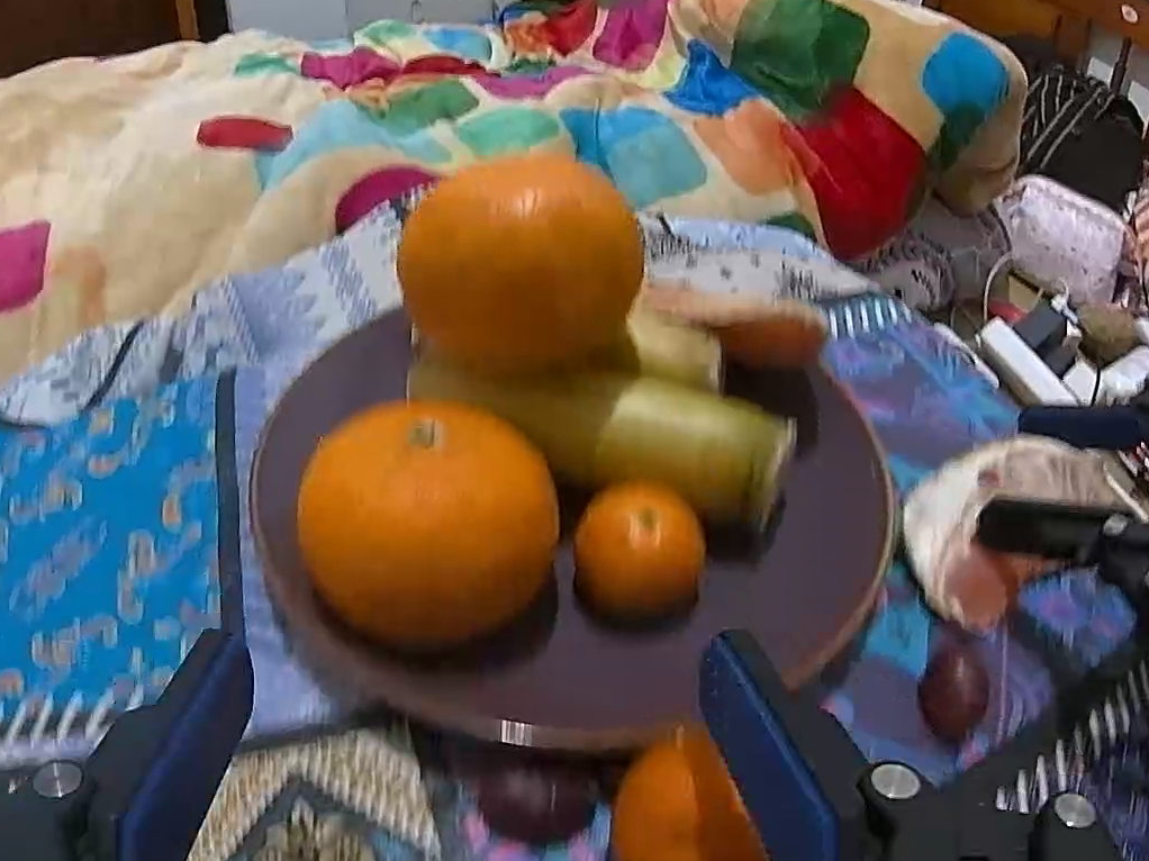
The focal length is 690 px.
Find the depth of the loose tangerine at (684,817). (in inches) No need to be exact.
Roughly 5 inches.
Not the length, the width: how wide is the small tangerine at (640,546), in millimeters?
Roughly 33 millimeters.
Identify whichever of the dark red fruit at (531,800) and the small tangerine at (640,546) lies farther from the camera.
The small tangerine.
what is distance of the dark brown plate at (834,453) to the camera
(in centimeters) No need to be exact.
Roughly 20 centimeters.
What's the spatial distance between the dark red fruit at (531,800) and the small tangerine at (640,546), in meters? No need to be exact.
Roughly 0.06 meters.
